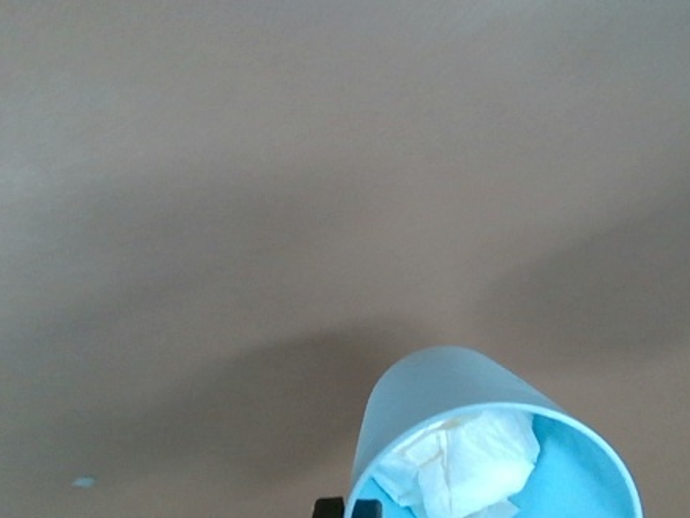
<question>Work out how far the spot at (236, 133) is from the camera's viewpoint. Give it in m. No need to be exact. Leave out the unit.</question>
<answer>0.27</answer>
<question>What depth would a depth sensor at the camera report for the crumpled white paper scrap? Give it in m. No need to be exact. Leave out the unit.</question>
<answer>0.19</answer>
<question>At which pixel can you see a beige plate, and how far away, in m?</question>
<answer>not in frame</answer>
